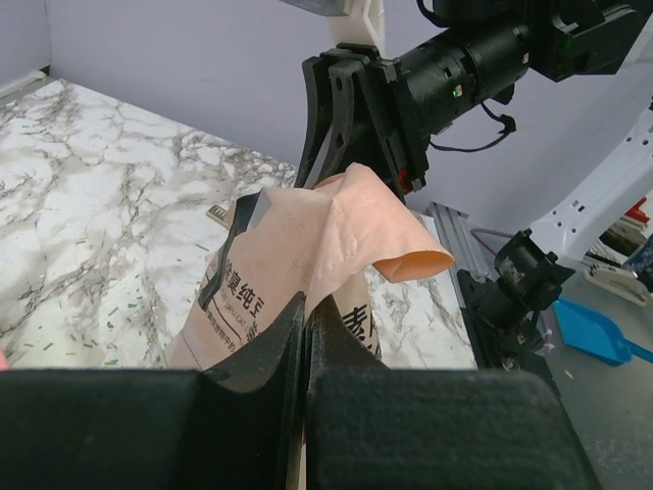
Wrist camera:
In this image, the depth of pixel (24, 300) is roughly 35.6cm.
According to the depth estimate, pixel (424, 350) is 50.7cm from the camera.
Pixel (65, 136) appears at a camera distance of 55.0cm.
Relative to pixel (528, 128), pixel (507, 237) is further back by 13.2cm.
